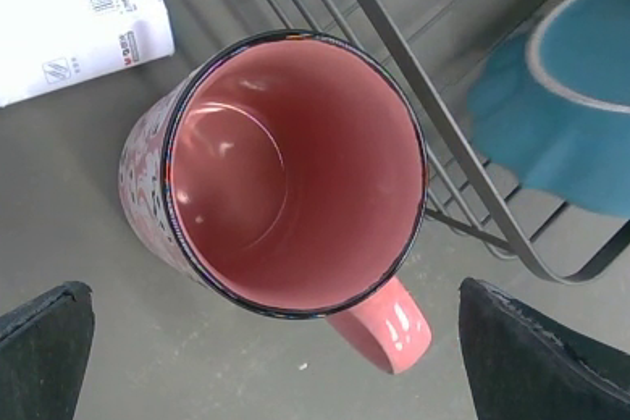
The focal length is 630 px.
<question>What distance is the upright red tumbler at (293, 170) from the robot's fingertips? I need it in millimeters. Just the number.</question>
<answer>153</answer>
